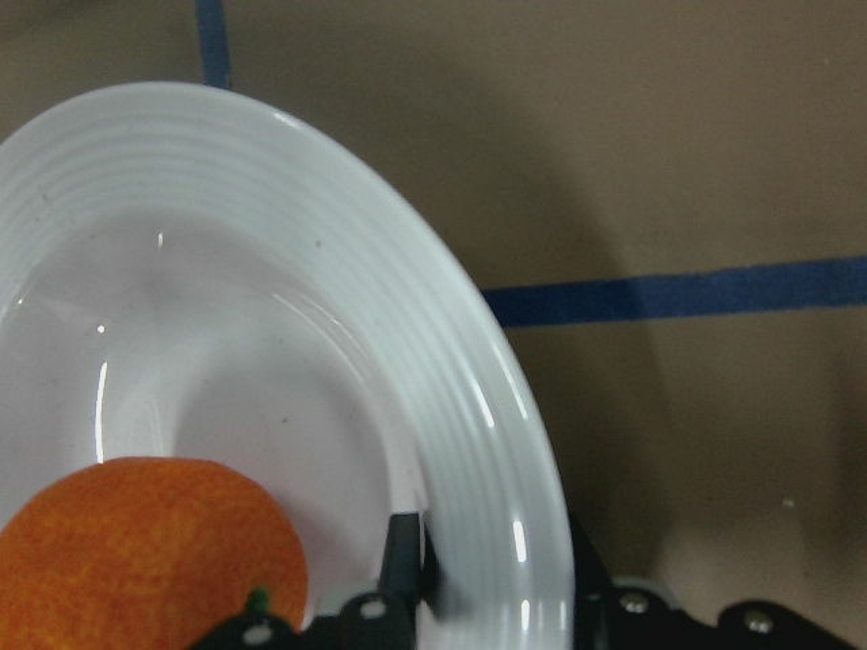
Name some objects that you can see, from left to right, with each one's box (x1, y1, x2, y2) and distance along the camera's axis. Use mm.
orange fruit: [0, 458, 308, 650], 126 mm
blue tape: [195, 0, 232, 89], 180 mm
blue tape: [484, 256, 867, 328], 126 mm

